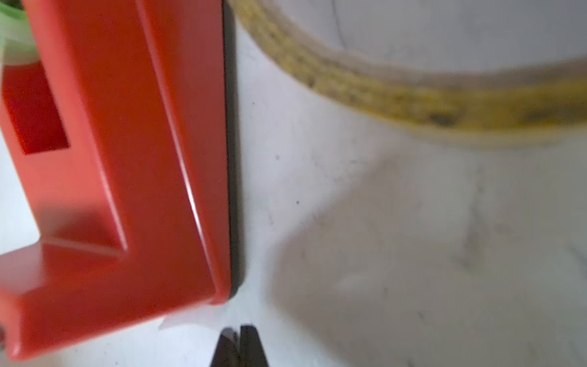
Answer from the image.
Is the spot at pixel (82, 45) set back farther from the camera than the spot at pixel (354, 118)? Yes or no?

no

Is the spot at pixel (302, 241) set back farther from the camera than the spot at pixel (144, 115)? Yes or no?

yes

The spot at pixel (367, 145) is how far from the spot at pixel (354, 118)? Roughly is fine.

8 mm

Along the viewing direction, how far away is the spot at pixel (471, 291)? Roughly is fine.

85 mm

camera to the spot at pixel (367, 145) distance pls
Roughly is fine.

93 mm

